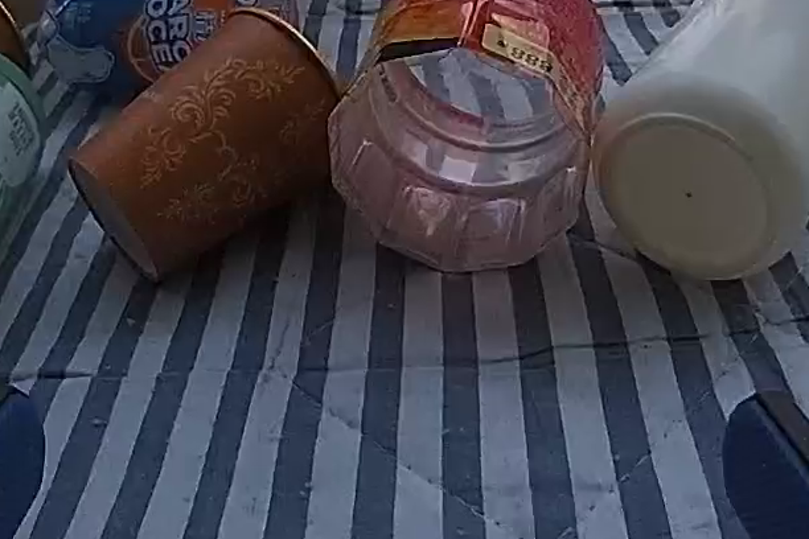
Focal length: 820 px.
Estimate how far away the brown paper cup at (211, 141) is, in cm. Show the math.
Actual size: about 5.8 cm
Edges: (158, 81), (270, 208)
Size in the image = sqrt((270 - 158)^2 + (208 - 81)^2) = 169 px
Distance from the camera = focal length * actual size / size in the image = 820 * 5.8 / 169 = 28.1 cm
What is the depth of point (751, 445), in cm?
9.5
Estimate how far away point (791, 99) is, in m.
0.21
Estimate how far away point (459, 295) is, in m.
0.25
